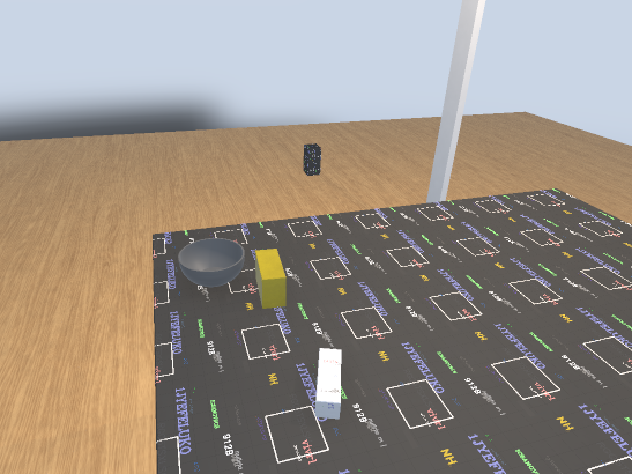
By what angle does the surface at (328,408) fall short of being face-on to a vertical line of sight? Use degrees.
89
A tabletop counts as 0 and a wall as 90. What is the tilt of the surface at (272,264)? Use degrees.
0
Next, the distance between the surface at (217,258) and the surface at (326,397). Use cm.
37.6
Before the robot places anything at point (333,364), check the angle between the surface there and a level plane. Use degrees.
0
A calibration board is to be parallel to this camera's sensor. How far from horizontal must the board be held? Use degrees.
61
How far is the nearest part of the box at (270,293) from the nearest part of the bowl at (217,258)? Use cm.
1.8
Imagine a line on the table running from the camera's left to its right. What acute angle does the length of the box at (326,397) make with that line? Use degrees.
87
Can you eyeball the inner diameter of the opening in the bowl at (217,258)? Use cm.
10.8
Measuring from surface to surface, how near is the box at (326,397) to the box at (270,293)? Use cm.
13.5
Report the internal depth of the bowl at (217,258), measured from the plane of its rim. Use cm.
4.7
